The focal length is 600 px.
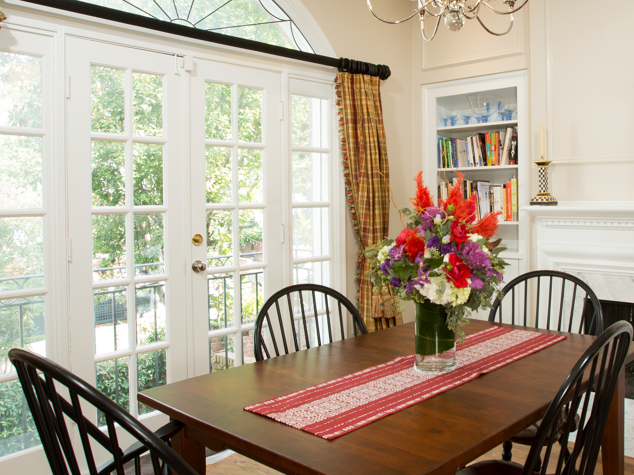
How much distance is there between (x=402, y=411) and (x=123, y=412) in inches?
28.9

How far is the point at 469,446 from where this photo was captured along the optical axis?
4.43 ft

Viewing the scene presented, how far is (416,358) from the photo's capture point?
6.53 ft

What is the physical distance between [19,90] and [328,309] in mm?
1616

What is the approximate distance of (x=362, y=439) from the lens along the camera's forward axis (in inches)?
56.8

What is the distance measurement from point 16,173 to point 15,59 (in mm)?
471

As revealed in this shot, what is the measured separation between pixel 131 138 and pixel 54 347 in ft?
3.24

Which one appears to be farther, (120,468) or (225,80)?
(225,80)

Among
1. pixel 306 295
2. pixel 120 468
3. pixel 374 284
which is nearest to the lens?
pixel 120 468

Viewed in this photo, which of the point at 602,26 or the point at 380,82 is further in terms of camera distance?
the point at 380,82

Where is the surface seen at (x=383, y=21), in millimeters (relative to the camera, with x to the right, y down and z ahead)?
(282, -890, 2450)

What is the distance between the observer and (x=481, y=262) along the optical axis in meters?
1.74

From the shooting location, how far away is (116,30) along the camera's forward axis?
3.02 metres

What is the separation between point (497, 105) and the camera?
3969 mm

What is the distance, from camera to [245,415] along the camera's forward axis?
1.65 metres

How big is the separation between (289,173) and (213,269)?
71 centimetres

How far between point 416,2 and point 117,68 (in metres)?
2.32

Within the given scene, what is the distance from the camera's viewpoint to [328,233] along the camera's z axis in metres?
3.86

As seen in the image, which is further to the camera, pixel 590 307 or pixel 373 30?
pixel 373 30

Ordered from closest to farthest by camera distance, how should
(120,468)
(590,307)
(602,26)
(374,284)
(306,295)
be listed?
(120,468) → (374,284) → (590,307) → (602,26) → (306,295)

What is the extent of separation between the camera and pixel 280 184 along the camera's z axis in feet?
11.8

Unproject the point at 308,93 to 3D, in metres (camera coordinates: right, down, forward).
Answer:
(-0.02, -0.87, 3.71)

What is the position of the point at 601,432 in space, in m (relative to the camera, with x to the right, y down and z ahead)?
(0.73, 0.50, 1.44)
